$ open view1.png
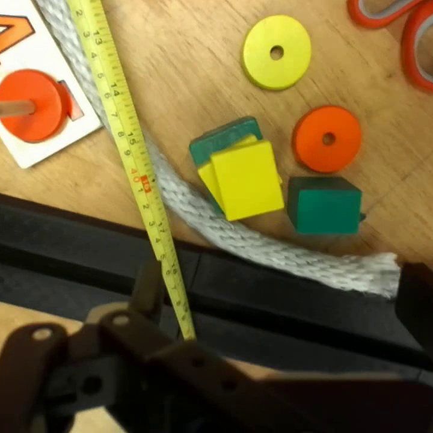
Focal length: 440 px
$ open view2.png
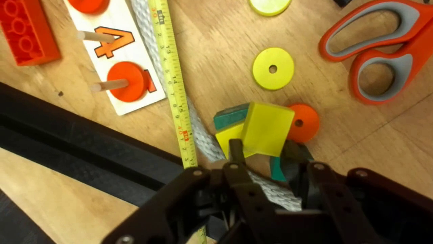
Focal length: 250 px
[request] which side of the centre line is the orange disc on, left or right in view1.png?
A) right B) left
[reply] A
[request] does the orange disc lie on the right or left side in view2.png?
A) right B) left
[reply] B
